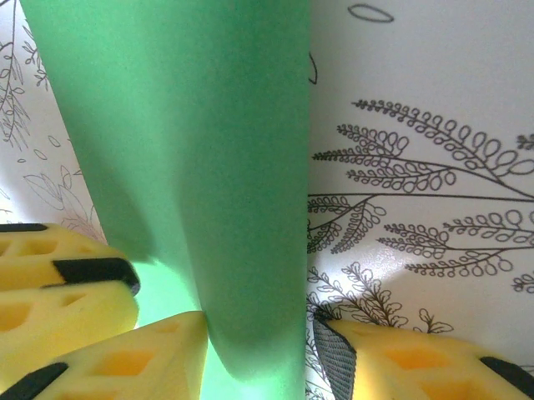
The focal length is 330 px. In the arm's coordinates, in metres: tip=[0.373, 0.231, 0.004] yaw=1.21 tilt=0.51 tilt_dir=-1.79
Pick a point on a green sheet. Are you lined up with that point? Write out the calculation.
Green sheet: at (182, 95)
Where the gripper would land: (273, 323)
Offset right in the image ≈ -0.017 m
Offset up in the image ≈ 0.064 m
Image right, in the arm's axes = (cos(yaw), sin(yaw)) = (cos(1.21), sin(1.21)) = (0.353, 0.936)
Image up, in the arm's axes = (-sin(yaw), cos(yaw)) = (-0.936, 0.353)
Move = offset right · image right + offset up · image up = -0.017 · (0.353, 0.936) + 0.064 · (-0.936, 0.353) = (-0.066, 0.007) m
Goal = tip + move = (0.373, 0.231) + (-0.066, 0.007) = (0.307, 0.238) m
Distance to move = √((-0.066)² + 0.007²) = 0.066 m
Lined up (within 0.02 m)? 0.066 ≥ 0.02, so no
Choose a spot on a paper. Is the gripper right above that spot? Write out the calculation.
Paper: at (421, 197)
Where the gripper would land: (273, 323)
Offset right in the image ≈ 0.029 m
Offset up in the image ≈ 0.047 m
Image right, in the arm's axes = (cos(yaw), sin(yaw)) = (cos(1.21), sin(1.21)) = (0.353, 0.936)
Image up, in the arm's axes = (-sin(yaw), cos(yaw)) = (-0.936, 0.353)
Move = offset right · image right + offset up · image up = 0.029 · (0.353, 0.936) + 0.047 · (-0.936, 0.353) = (-0.034, 0.044) m
Goal = tip + move = (0.373, 0.231) + (-0.034, 0.044) = (0.339, 0.275) m
Distance to move = √((-0.034)² + 0.044²) = 0.056 m
Lined up (within 0.02 m)? 0.056 ≥ 0.02, so no
